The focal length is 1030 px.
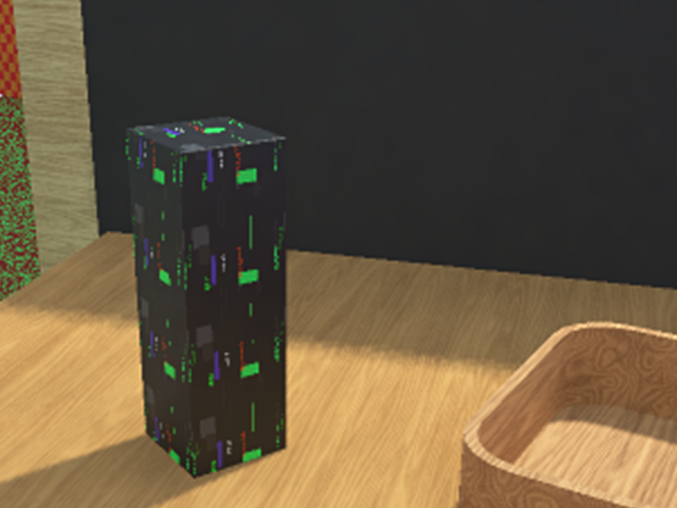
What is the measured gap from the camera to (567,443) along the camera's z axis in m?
0.687

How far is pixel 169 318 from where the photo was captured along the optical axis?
62.5 cm

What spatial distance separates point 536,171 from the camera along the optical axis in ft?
3.188

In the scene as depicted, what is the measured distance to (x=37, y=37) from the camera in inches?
84.40

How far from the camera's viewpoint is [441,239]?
3.335 ft

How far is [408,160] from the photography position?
1000mm
